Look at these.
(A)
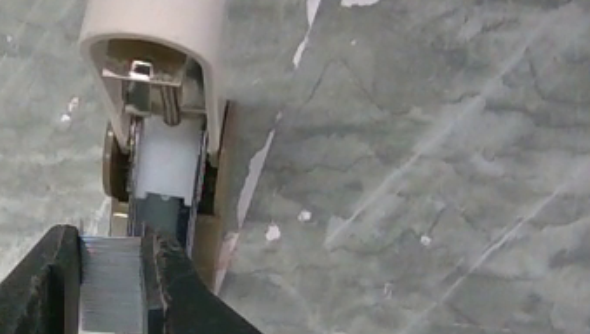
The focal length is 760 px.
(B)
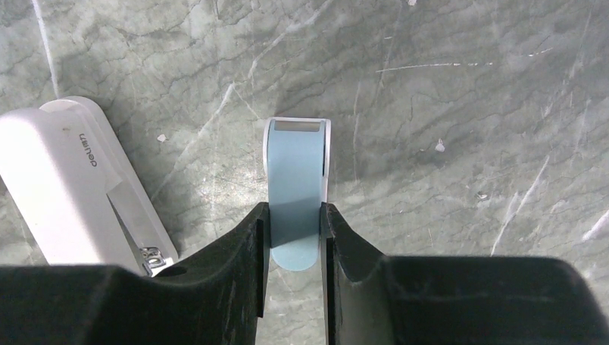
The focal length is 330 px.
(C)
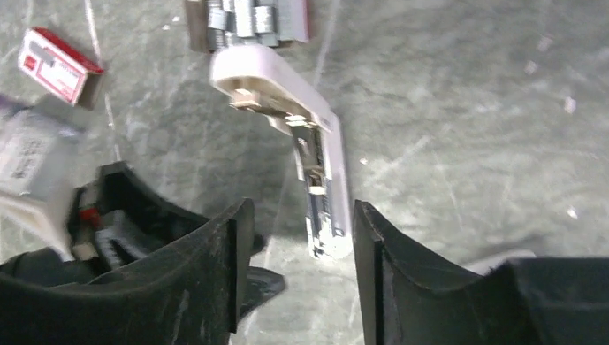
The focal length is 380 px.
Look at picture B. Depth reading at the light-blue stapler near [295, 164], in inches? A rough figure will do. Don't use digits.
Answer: five inches
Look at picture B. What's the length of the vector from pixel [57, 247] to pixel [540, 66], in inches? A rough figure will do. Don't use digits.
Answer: nine inches
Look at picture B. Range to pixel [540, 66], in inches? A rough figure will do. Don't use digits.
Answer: five inches
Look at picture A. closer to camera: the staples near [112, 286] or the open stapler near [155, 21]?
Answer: the open stapler
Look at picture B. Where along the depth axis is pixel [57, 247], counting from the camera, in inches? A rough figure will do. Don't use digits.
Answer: six inches
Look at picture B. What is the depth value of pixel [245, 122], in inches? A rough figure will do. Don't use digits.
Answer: six inches
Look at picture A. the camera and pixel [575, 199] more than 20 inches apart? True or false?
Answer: false
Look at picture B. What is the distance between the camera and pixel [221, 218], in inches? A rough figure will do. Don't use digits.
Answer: seven inches
